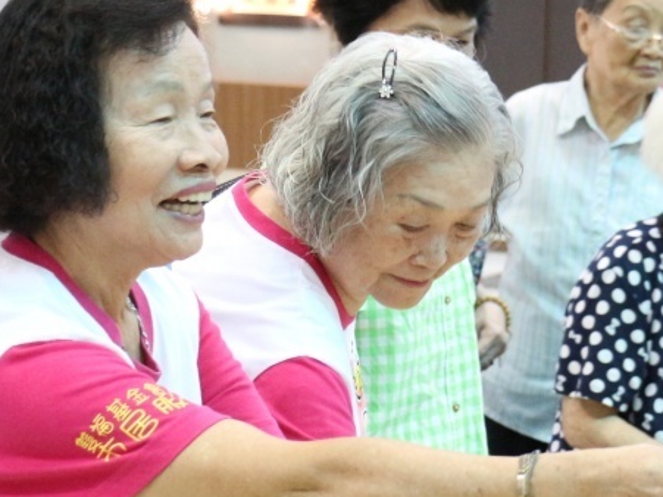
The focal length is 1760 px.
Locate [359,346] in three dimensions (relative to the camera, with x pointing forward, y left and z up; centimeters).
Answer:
(248, -4, -14)

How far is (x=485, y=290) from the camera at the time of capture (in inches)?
141

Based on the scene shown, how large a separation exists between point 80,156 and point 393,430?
3.32ft

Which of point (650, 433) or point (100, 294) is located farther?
point (650, 433)

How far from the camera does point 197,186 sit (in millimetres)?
1640

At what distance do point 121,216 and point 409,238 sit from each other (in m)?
0.44

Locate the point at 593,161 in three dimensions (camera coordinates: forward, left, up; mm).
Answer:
(3708, -549, 183)

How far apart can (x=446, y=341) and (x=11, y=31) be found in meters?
1.12

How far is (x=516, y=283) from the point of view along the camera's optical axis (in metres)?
3.73

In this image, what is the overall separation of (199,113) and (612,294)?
55.6 inches

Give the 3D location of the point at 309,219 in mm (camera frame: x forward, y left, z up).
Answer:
(1972, 24, 32)

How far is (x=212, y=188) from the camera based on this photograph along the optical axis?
1.67 meters

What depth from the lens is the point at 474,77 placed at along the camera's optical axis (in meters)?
1.98

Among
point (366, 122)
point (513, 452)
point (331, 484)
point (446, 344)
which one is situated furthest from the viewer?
point (513, 452)

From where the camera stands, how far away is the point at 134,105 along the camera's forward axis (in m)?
1.62

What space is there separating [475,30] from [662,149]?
381 mm

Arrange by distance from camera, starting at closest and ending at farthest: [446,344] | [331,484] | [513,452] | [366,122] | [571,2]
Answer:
[331,484] < [366,122] < [446,344] < [513,452] < [571,2]

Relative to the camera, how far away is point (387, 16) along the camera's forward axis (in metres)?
2.99

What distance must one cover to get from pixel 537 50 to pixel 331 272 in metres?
6.11

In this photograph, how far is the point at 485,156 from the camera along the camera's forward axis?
197cm

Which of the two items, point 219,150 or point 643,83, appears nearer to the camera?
point 219,150

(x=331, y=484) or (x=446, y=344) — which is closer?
(x=331, y=484)

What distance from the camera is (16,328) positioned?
1.54 metres
